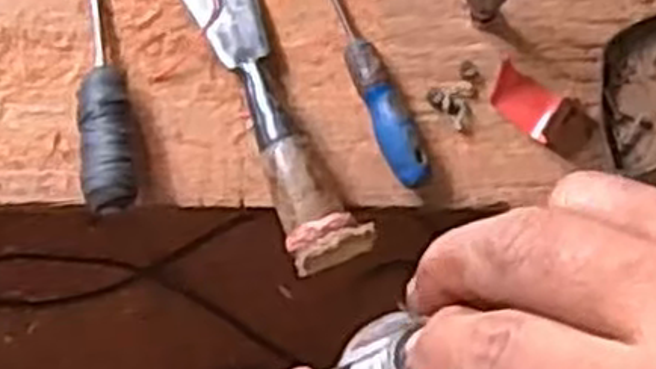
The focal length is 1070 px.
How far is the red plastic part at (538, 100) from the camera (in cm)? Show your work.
Opposite edges: (492, 81), (570, 131)
True span ≈ 6.2 cm
Apparent span = sqrt((570 - 492)^2 + (131 - 81)^2) = 93 px
Depth = focal length * true span / apparent span = 1070 * 6.2 / 93 = 71.3 cm
